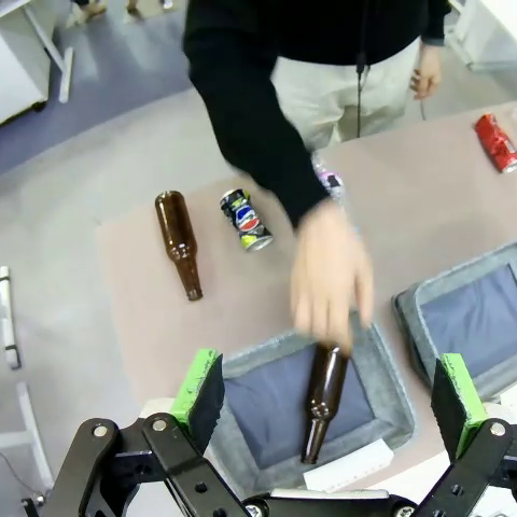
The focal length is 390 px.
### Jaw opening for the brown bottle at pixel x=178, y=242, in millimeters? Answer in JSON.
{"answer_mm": 55}

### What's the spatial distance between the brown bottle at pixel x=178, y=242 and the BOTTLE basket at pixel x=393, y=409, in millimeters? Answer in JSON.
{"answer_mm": 441}

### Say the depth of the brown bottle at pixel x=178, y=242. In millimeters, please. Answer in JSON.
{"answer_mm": 625}

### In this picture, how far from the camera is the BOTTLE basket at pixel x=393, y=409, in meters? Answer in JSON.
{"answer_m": 0.575}

